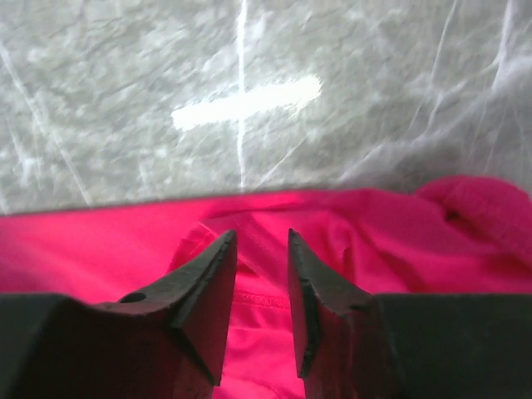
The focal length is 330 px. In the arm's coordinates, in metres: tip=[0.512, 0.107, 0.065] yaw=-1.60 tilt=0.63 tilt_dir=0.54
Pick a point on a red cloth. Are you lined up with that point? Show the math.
Red cloth: at (453, 237)
Spot straight below the gripper: (287, 210)
Offset right in the picture ≈ 0.079 m
Offset up in the picture ≈ 0.007 m, after correcting for the viewing angle (in raw pixels, the point is below the landing spot)
Picture right, in the arm's axes = (cos(yaw), sin(yaw)) = (cos(-1.60), sin(-1.60)) = (-0.029, -1.000)
Picture up, in the arm's axes = (-sin(yaw), cos(yaw)) = (1.000, -0.029)
Move = offset right · picture right + offset up · picture up = 0.079 · (-0.029, -1.000) + 0.007 · (1.000, -0.029) = (0.005, -0.079) m
Target = tip + move = (0.512, 0.107) + (0.005, -0.079) = (0.517, 0.028) m
Length of the move = √(0.005² + (-0.079)²) = 0.079 m
Lined up (within 0.02 m)? 0.079 ≥ 0.02, so no
